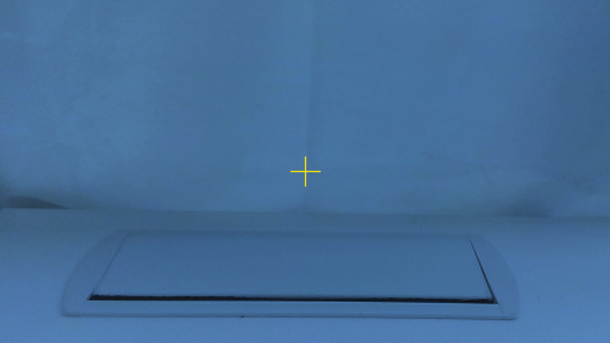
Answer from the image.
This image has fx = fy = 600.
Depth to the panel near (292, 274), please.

It's roughly 48.1 centimeters from the lens.

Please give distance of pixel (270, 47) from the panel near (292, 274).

About 18.9 centimeters, straight-line.

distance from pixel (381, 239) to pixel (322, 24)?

Around 19.0 centimeters, point to point.

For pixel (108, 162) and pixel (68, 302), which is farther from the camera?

Probably pixel (108, 162).

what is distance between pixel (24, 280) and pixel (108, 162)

The distance is about 13.7 centimeters.

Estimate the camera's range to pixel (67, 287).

46.4 centimeters, roughly.

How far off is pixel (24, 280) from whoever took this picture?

Depth: 47.6 centimeters.

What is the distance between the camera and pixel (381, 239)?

Close to 52.6 centimeters.

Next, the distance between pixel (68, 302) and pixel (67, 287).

Somewhere around 1.9 centimeters.

